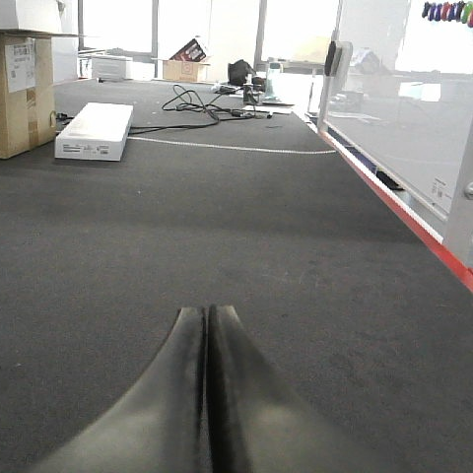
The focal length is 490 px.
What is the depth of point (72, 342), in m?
0.44
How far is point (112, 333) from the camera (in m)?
0.46
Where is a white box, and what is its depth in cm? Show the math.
Position in the image: (95, 137)
Opposite edges: (64, 129), (127, 133)
Size in pixels = √((127 − 64)² + (133 − 129)²) = 63 px
Physical size ≈ 14.4 cm
Depth = focal length × physical size / size in pixels = 490 × 14.4 / 63 = 112.0 cm
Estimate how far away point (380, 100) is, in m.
1.17
